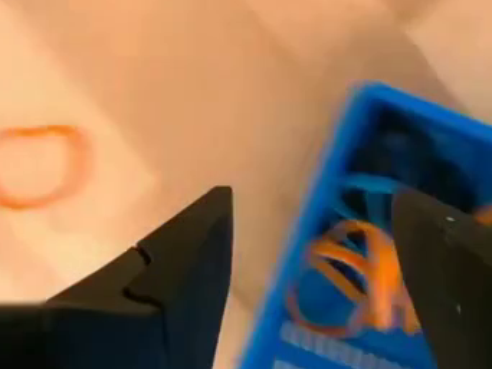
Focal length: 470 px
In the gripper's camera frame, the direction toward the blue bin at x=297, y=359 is down.
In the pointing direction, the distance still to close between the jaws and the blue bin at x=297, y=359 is 0.081 m.
